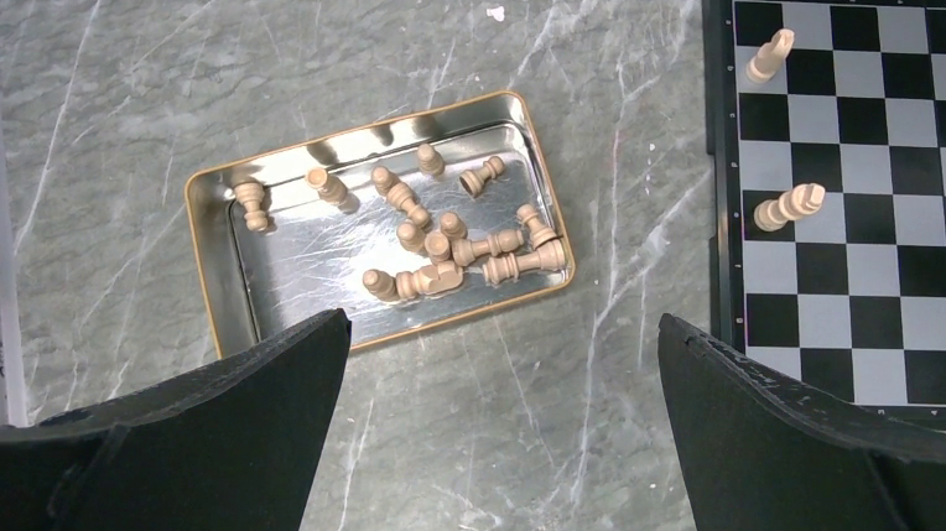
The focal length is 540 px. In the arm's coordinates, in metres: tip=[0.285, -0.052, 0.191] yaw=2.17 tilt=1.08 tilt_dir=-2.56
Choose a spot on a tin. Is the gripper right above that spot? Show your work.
Tin: pixel (206, 229)
Going straight down, the gripper lands at: (504, 347)
Offset right in the picture ≈ -0.168 m
Offset up in the picture ≈ 0.061 m
Picture right, in the arm's axes = (cos(yaw), sin(yaw)) = (cos(2.17), sin(2.17)) = (-0.564, 0.826)
Picture up, in the arm's axes = (-sin(yaw), cos(yaw)) = (-0.826, -0.564)
Move = offset right × picture right + offset up × picture up = -0.168 × (-0.564, 0.826) + 0.061 × (-0.826, -0.564) = (0.044, -0.173) m
Target = tip + move = (0.285, -0.052) + (0.044, -0.173) = (0.329, -0.225) m
Distance to move = √(0.044² + (-0.173)²) = 0.179 m
Lined up (within 0.02 m)? 0.179 ≥ 0.02, so no
